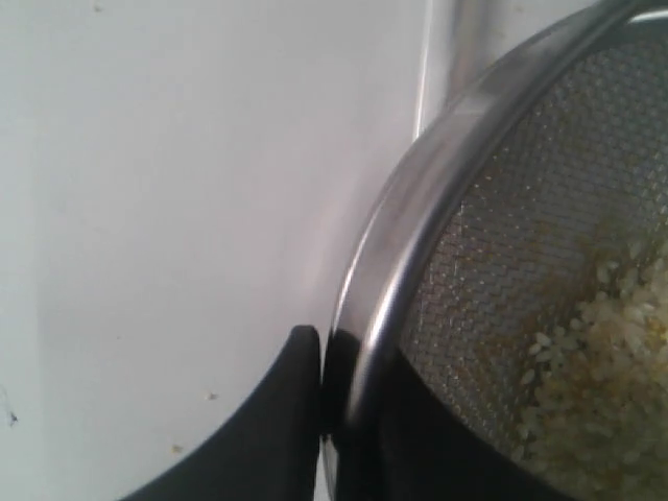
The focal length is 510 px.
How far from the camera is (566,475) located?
0.452ft

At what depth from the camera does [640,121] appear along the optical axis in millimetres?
129

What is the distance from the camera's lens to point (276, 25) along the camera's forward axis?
12.5 centimetres

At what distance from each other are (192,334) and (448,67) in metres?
0.094

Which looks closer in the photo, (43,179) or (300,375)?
(300,375)

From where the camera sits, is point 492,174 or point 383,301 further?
point 492,174

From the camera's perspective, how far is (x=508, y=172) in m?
0.125

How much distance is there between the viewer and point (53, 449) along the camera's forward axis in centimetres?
12.6

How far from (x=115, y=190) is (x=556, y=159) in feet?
0.350

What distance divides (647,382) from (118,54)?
15.5 centimetres

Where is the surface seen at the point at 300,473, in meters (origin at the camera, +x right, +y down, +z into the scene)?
(-0.005, 0.034, 0.072)

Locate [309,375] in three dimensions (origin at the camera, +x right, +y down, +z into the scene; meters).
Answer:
(-0.004, 0.027, 0.092)

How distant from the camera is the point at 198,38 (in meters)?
0.122

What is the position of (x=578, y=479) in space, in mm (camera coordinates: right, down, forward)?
(65, 67, 138)

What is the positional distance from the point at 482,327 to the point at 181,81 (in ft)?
0.314

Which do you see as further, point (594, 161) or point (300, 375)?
point (594, 161)

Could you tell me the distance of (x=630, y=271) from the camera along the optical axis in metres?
0.138

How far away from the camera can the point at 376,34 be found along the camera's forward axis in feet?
0.430

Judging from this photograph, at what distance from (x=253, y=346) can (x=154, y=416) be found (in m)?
0.030

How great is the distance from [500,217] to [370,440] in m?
0.066

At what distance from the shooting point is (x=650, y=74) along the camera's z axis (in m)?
0.125
